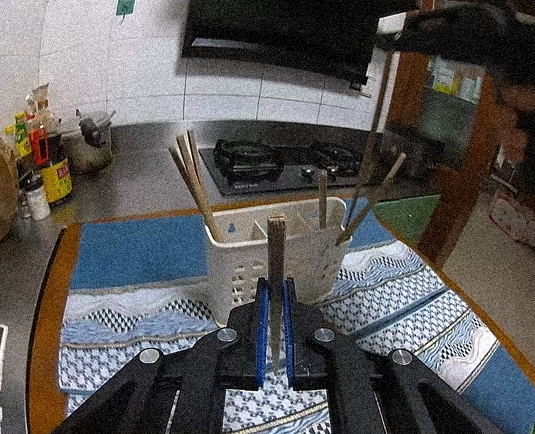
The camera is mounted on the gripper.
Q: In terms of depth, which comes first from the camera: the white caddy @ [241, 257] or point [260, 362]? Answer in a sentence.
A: That would be point [260, 362].
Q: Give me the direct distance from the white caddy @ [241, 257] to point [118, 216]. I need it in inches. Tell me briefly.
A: About 17.0 inches.
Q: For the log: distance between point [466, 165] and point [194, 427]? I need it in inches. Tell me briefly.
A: Estimated: 55.6 inches.
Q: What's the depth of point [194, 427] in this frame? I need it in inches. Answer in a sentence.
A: The camera is 1.6 inches from point [194, 427].
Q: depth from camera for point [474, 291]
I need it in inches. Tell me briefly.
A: Somewhere near 58.1 inches.
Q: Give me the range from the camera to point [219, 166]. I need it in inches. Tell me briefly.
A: Estimated at 33.6 inches.
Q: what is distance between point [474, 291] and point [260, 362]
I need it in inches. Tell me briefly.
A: Just about 89.1 inches.
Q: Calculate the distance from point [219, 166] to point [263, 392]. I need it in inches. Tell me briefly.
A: About 29.2 inches apart.
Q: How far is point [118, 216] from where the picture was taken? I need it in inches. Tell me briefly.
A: Roughly 20.7 inches.
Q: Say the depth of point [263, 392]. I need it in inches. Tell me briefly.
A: 9.4 inches from the camera.
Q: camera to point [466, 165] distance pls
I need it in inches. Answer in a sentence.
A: The camera is 38.0 inches from point [466, 165].
